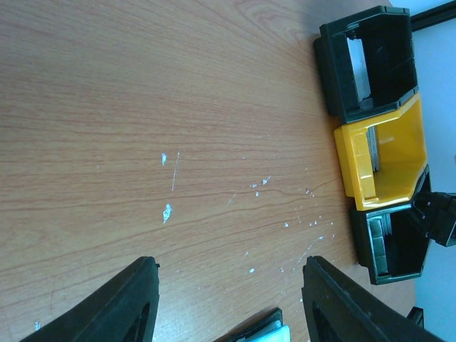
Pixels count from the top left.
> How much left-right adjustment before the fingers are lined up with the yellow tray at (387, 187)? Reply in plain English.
Measured left/right from the fingertips, the yellow tray at (387, 187) sits 24.1 cm right.
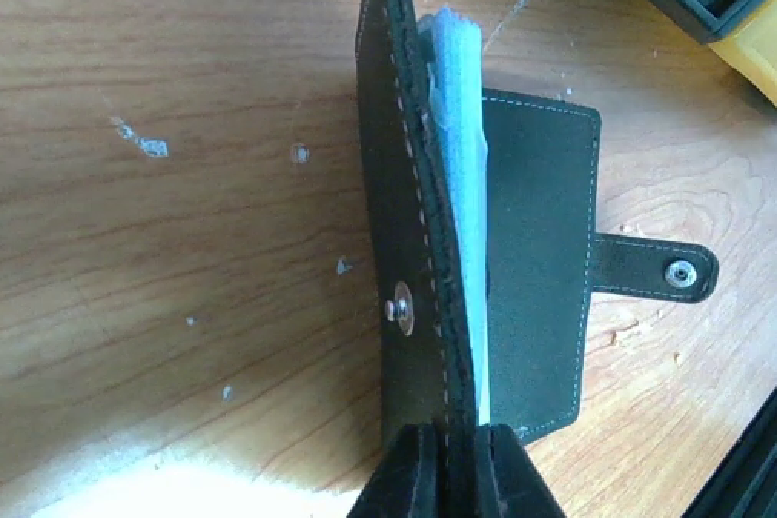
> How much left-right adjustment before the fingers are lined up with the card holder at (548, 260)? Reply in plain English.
Measured left/right from the fingertips, the card holder at (548, 260) sits 2.9 cm right.
